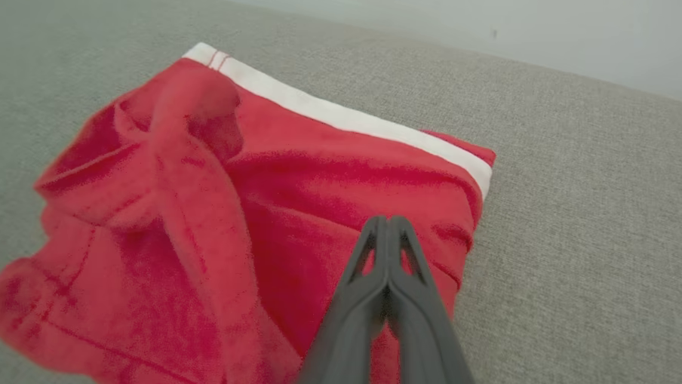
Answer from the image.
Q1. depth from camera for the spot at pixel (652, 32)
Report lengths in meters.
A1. 0.391

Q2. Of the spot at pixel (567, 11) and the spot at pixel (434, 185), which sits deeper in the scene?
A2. spot at pixel (567, 11)

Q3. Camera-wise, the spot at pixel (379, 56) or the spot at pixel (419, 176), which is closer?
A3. spot at pixel (419, 176)

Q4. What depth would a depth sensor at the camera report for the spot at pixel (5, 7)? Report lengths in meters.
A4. 0.419

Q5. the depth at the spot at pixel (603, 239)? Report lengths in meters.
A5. 0.161

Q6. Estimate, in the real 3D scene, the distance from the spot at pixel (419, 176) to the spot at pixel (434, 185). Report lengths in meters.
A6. 0.007

